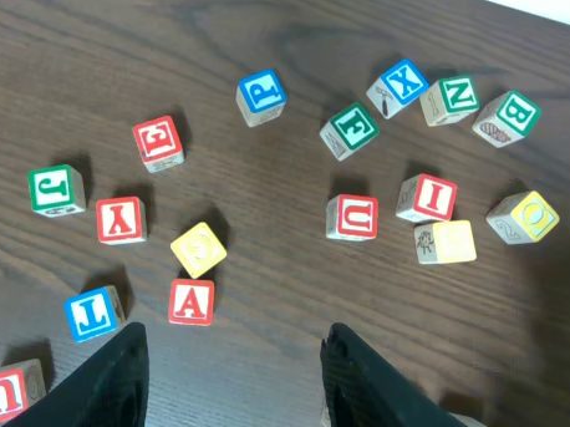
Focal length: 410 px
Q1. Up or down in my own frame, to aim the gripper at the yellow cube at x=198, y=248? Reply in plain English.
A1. To aim directly at the yellow cube at x=198, y=248, the end effector must shift, in its own frame, down.

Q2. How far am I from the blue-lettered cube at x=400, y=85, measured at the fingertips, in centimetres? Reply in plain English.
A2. Distance from the claw tips to the blue-lettered cube at x=400, y=85 is estimated at 28.7 centimetres.

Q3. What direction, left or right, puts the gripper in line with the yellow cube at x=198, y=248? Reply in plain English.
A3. The lateral correction needed for the yellow cube at x=198, y=248 is to the left.

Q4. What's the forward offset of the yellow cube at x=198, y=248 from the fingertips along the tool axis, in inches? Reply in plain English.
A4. To be level with the yellow cube at x=198, y=248, the gripper must still advance 6.8 inches.

